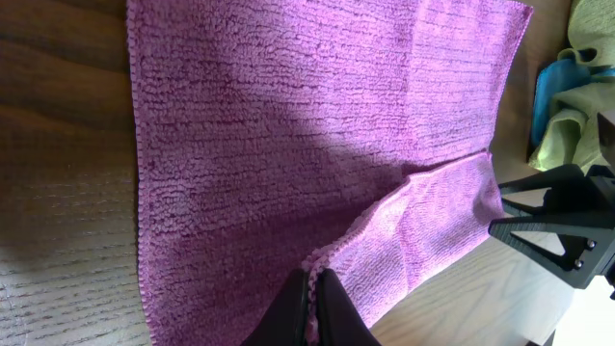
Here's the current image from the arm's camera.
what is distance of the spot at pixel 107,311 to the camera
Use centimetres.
Approximately 11.7 cm
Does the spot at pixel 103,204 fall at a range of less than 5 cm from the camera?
No
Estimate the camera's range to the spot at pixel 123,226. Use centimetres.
Approximately 11.5 cm
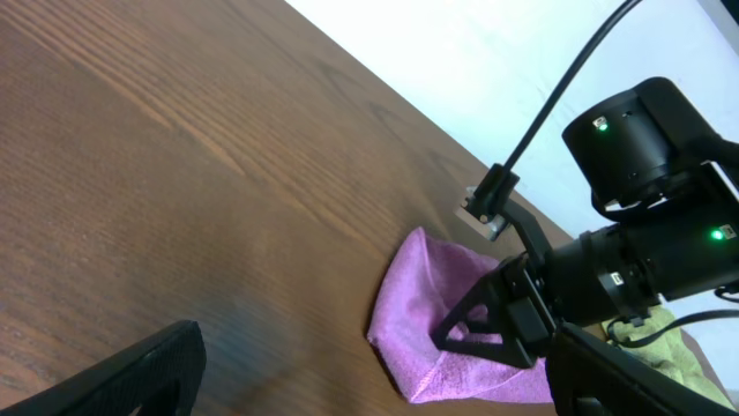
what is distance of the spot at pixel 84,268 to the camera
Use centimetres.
Approximately 19.3 cm
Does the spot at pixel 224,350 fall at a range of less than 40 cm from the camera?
Yes
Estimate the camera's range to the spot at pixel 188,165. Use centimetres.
Approximately 27.0 cm
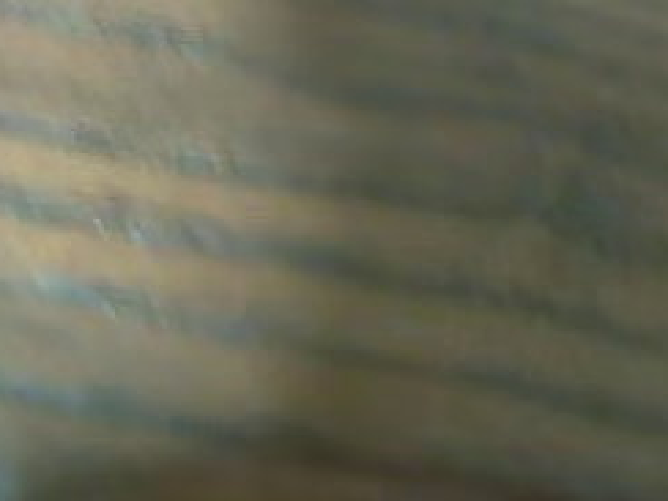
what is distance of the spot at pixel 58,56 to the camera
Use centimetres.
Approximately 10.4 cm
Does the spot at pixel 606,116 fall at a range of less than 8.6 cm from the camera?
No
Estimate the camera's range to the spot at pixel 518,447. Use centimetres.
Approximately 10.0 cm
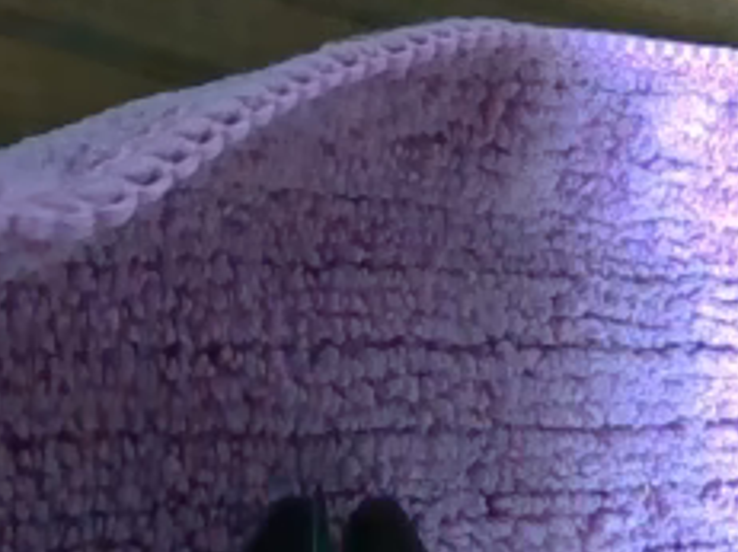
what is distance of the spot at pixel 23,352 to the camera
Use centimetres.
Approximately 8.6 cm
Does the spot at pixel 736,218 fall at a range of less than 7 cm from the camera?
No
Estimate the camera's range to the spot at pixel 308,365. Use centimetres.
Approximately 9.7 cm
